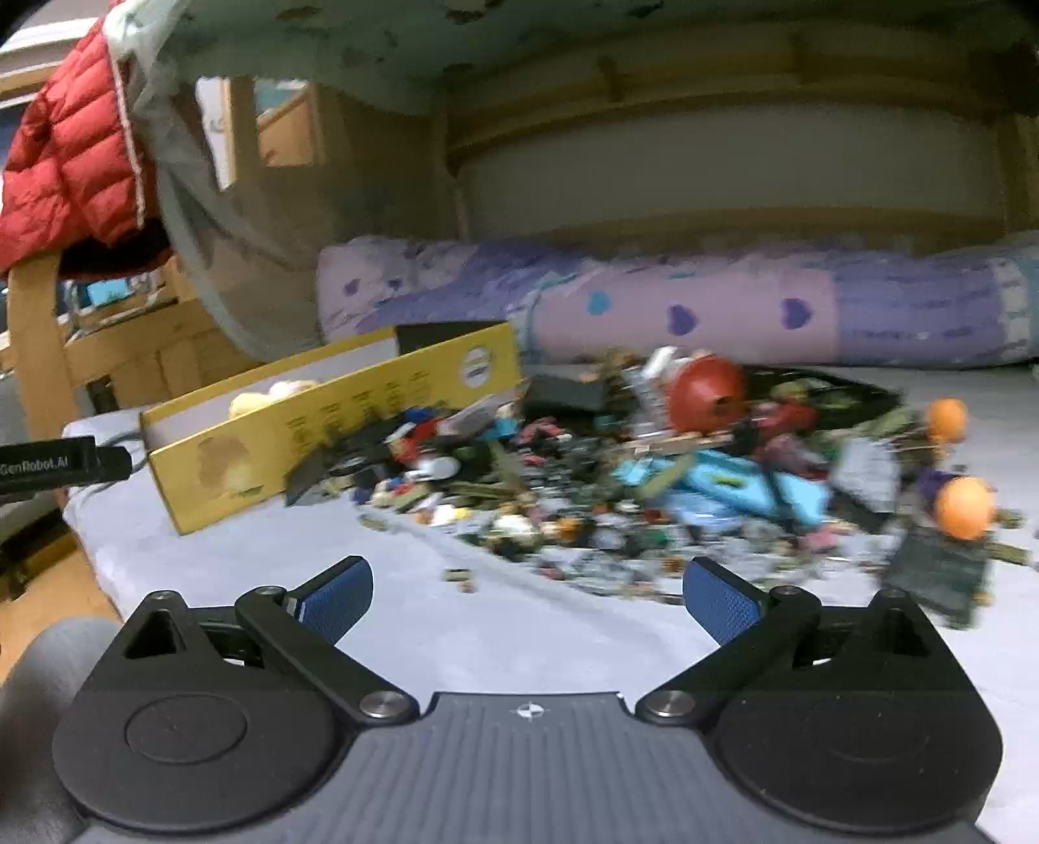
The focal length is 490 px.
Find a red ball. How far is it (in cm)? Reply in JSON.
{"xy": [704, 393], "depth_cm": 34.1}
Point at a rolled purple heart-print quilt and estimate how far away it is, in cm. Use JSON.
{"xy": [682, 305], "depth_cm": 64.5}
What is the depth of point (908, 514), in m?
0.244
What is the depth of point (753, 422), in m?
0.296
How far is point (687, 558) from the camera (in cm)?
26.6
